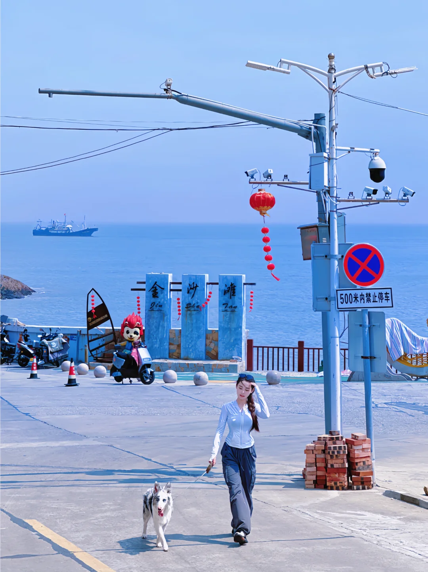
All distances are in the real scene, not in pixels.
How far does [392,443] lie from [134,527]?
663cm

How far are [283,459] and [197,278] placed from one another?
53.4 feet

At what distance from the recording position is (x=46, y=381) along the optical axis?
23.8 metres

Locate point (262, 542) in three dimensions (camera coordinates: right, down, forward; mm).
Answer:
(515, 2722, 8359)

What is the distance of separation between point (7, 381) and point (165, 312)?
727 centimetres

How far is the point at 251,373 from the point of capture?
90.8 feet

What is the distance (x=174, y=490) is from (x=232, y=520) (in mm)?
2246

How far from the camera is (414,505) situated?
9.97m

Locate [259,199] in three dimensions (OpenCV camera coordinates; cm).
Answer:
(114, -217, 1978)

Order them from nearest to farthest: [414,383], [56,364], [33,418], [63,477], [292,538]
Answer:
[292,538] → [63,477] → [33,418] → [414,383] → [56,364]

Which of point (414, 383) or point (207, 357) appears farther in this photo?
point (207, 357)

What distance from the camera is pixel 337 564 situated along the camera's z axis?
7.64m

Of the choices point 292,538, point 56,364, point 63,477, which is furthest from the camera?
point 56,364

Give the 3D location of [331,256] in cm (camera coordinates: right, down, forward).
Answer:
(171, -44, 1152)

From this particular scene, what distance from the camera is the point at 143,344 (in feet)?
76.8

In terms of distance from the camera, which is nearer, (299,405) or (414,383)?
(299,405)

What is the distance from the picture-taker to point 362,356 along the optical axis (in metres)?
11.2

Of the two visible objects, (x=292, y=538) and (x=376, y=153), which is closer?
(x=292, y=538)

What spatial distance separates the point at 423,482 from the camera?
36.6 feet

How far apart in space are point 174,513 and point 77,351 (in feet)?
68.9

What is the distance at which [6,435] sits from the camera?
14914 millimetres

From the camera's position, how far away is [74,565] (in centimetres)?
763

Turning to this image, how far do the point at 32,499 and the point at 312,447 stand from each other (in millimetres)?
3793
